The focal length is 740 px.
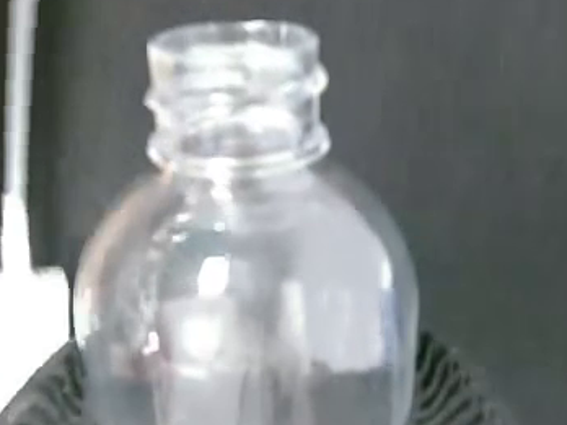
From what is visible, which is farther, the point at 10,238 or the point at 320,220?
the point at 10,238

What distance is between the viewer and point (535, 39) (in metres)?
0.198

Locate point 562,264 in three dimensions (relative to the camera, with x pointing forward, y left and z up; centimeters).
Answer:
(19.9, -7.6, -1.4)

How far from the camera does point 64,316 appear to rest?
176mm

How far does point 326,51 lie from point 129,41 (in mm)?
50

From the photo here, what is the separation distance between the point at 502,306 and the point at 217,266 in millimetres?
123

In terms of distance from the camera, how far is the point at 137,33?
18.7 cm

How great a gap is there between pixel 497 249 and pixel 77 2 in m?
0.125

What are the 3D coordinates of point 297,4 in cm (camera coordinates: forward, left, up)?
(19.1, -0.4, 5.4)

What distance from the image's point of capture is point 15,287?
0.560 feet

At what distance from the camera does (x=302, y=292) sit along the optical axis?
0.096 m

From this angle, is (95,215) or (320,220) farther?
(95,215)

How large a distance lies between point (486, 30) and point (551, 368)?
9.3cm

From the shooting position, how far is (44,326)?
0.173 meters

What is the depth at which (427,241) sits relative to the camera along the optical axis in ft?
0.640

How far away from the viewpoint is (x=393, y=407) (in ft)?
0.331

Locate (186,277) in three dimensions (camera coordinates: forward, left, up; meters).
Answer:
(0.097, 0.013, -0.009)

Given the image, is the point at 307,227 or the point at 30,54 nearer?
the point at 307,227

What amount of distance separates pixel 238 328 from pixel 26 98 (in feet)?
0.378

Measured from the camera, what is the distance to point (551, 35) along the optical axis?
199mm

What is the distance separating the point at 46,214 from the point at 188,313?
102 mm
